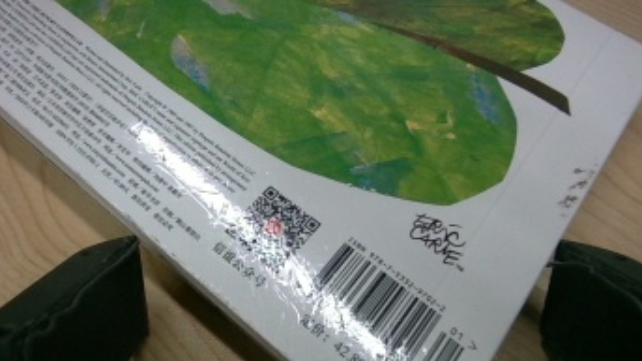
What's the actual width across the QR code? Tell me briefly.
Close to 0.5 inches.
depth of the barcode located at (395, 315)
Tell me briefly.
It's about 3.0 inches away.
